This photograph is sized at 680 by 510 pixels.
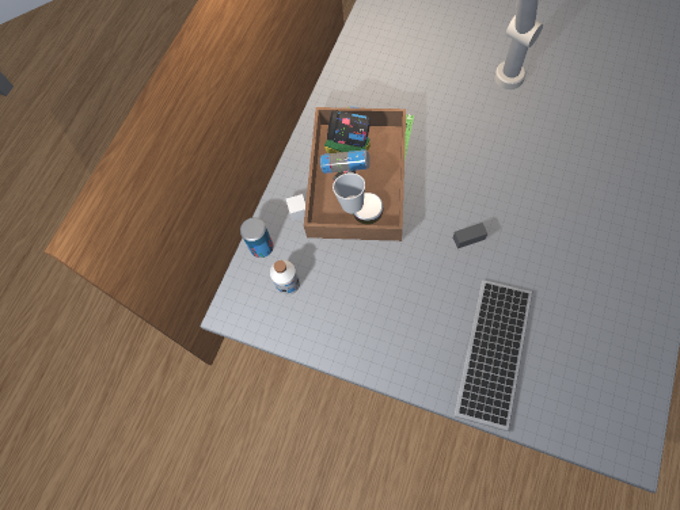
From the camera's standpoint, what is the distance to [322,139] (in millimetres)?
1646

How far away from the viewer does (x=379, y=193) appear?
156.3cm

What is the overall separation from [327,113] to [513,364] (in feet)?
2.831

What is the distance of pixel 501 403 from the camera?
4.299 ft

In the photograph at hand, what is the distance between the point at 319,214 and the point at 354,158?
185mm

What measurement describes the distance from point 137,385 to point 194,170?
1.084 m

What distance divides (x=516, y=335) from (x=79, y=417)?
1800 mm

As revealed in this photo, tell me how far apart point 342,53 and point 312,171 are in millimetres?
482

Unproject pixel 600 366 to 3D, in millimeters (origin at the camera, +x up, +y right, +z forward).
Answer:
(-274, 639, 1340)

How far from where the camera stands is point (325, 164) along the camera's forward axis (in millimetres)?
1540

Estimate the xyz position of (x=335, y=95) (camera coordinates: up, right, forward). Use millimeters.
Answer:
(491, -12, 1708)

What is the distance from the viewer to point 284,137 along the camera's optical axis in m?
2.292

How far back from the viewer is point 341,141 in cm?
152.8

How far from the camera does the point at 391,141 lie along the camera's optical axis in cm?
162.6

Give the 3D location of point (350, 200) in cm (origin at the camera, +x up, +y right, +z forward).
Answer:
(14.2, 2.8, 142.7)

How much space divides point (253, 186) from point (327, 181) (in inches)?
24.60

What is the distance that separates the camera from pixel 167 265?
1.690 metres

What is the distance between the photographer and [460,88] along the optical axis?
1.686m
